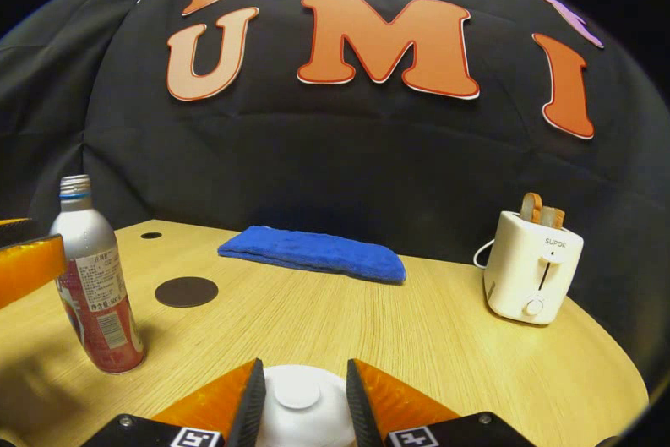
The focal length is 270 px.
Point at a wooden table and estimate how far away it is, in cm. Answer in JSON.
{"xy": [435, 341], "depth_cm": 29.4}
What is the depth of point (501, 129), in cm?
39.4
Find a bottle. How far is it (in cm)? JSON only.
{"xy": [93, 284], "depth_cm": 16.3}
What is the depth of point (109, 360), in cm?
18.6
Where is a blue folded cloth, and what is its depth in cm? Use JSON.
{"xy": [313, 253], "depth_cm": 53.5}
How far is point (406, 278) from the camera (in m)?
0.49
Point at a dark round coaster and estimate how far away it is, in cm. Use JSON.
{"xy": [187, 291], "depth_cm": 39.0}
